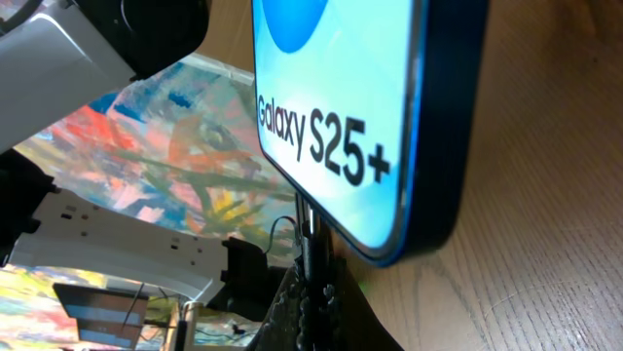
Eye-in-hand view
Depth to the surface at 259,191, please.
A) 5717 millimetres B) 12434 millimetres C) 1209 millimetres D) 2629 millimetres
C)
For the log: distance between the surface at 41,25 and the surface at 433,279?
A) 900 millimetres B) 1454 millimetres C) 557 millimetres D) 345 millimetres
D)
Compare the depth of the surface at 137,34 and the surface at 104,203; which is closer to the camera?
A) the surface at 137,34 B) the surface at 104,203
A)
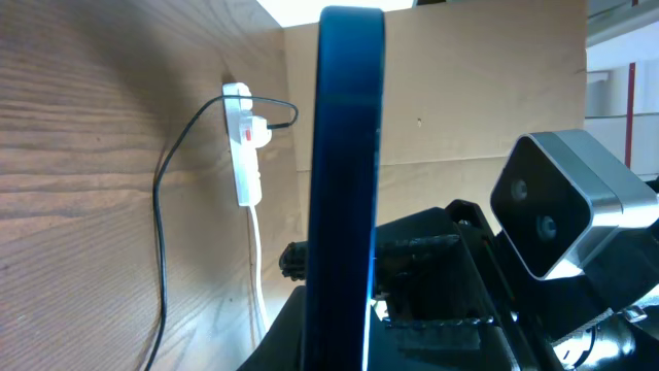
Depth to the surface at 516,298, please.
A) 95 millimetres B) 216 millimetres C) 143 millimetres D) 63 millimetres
C)
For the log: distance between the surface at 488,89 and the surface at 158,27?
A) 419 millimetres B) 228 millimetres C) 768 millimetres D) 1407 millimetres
C)
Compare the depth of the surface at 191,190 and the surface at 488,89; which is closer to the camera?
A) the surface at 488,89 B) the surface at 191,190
B)
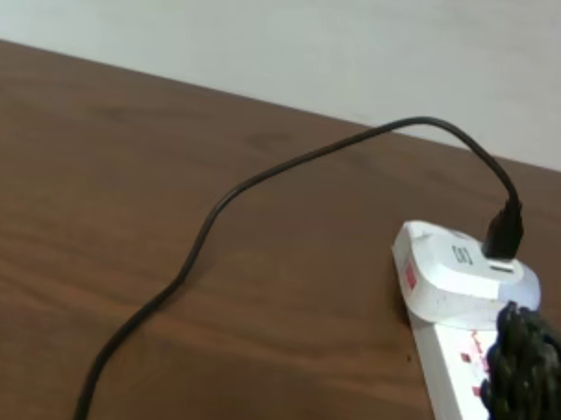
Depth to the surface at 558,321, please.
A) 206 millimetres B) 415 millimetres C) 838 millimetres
B)
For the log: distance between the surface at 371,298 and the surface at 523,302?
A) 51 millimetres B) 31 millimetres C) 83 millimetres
C)
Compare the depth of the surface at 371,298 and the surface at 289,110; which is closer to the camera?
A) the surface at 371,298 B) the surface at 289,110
A)
